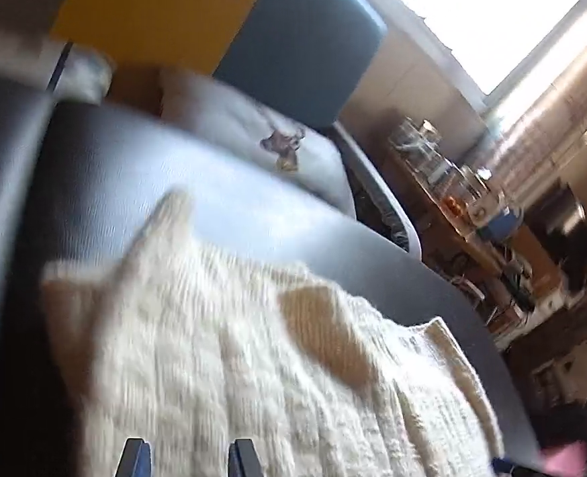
[request] The surface at (95, 209) from the surface at (489, 208), distance?
Options: 69.1 inches | 116.2 inches | 195.6 inches
[reply] 69.1 inches
[request] Which of the surface at (95, 209) and the surface at (489, 208) is at the front, depth-wise?
Options: the surface at (95, 209) | the surface at (489, 208)
[reply] the surface at (95, 209)
[request] Does the surface at (416, 318) or the surface at (62, 301) sit farther from the camera?
Options: the surface at (416, 318) | the surface at (62, 301)
[reply] the surface at (416, 318)
[request] Distance between the surface at (410, 113) and the surface at (190, 316) please
Options: 142.1 inches | 62.2 inches | 94.1 inches | 214.8 inches
[reply] 62.2 inches
